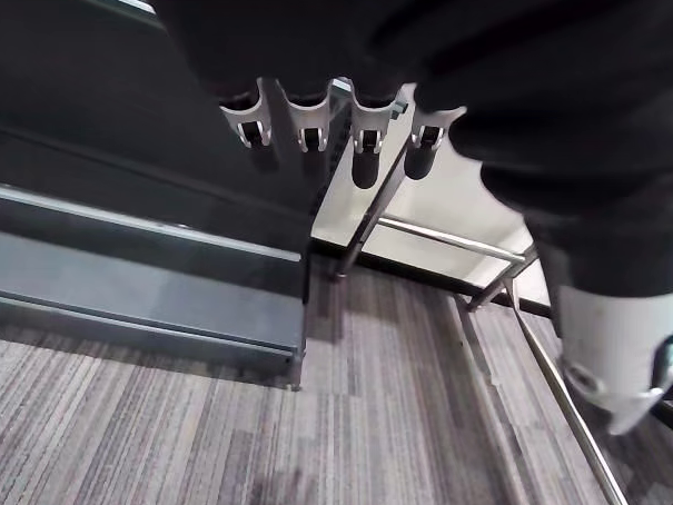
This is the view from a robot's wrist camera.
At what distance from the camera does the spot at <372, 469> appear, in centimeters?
Close to 57.1 centimeters.
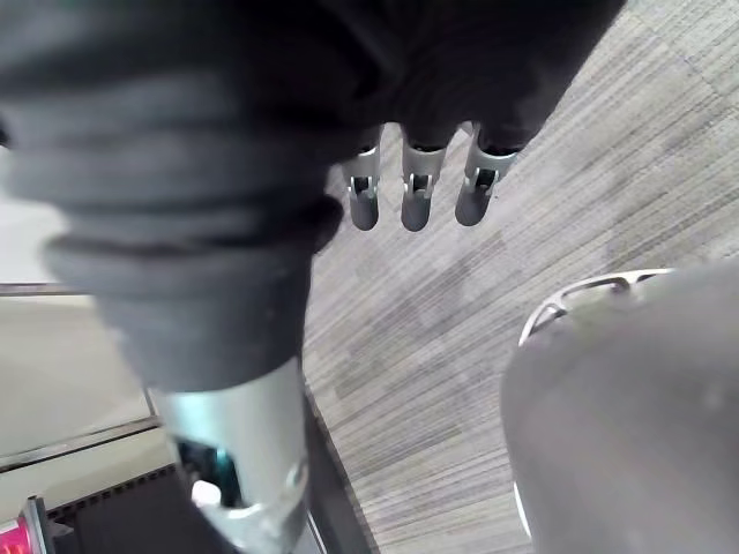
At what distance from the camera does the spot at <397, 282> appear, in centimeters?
Close to 71.5 centimeters.
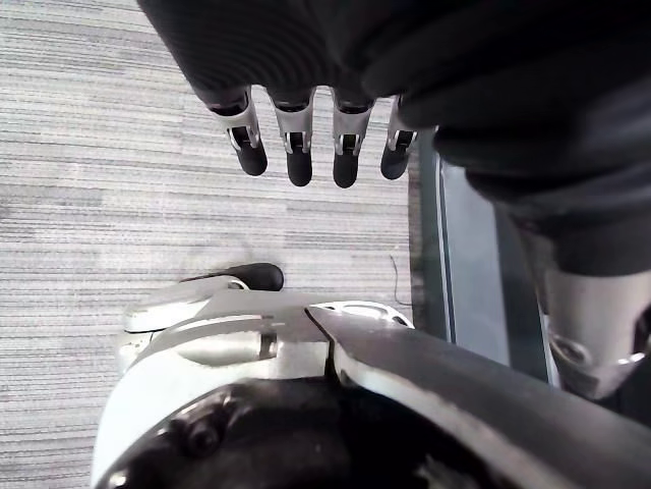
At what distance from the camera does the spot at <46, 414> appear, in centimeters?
Close to 47.3 centimeters.
